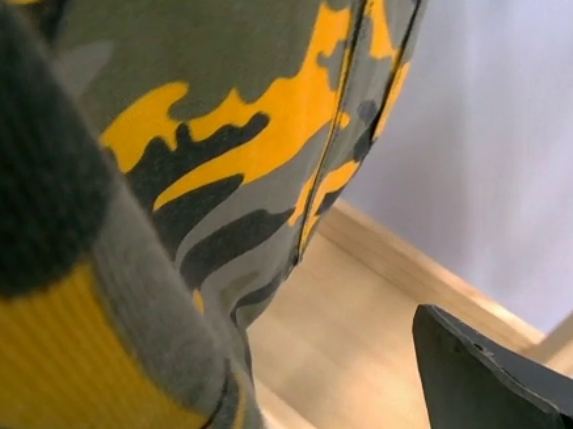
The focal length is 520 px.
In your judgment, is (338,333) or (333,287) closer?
(338,333)

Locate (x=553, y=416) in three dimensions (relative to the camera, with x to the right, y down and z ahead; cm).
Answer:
(4.0, 3.0, 7.3)

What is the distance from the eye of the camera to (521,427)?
0.081m

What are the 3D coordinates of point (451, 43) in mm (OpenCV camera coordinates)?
(148, -153, 468)

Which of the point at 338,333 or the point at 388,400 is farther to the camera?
the point at 338,333

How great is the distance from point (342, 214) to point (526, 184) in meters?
0.180

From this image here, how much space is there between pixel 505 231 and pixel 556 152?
97 millimetres

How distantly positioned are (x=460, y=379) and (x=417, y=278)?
41.7cm

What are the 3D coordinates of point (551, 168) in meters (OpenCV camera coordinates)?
(0.237, -0.041, 0.456)

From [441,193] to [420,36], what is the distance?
0.523 ft

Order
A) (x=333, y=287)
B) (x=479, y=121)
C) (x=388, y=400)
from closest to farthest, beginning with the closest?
(x=388, y=400) → (x=479, y=121) → (x=333, y=287)

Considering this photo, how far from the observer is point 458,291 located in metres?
0.492

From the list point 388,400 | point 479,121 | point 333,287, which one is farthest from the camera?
point 333,287

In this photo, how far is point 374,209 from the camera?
611 mm

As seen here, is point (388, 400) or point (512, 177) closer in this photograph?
point (388, 400)

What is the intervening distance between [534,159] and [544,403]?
1.424ft

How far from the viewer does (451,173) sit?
524mm

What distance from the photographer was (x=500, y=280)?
539mm

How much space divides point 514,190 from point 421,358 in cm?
39.5

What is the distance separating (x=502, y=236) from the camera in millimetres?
517

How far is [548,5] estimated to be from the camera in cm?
40.5

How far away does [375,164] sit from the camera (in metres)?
0.581

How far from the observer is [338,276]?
1.757 feet
